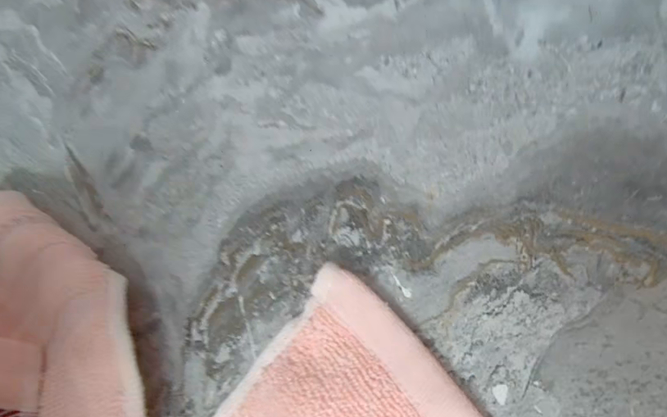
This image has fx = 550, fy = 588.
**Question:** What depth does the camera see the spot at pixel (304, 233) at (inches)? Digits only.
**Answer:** 8.7

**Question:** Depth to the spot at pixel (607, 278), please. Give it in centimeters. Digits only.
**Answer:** 15.4

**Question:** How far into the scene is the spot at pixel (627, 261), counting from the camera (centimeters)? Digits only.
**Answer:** 15.2

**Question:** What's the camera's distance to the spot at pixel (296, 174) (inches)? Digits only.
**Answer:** 9.0

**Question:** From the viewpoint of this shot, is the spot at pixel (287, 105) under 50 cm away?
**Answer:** yes

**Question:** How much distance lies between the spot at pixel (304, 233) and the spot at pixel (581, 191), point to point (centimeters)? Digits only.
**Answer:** 10.5

